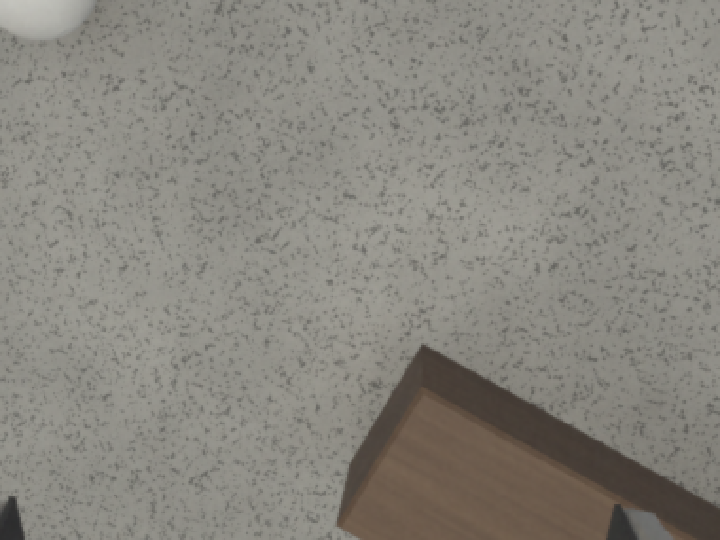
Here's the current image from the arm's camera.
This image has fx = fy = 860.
L/R of the block w.r.t. gripper: right
the surface at column 518, row 10 offset left or right of the jaws: 4.9 cm right
depth at the block: 19.5 cm
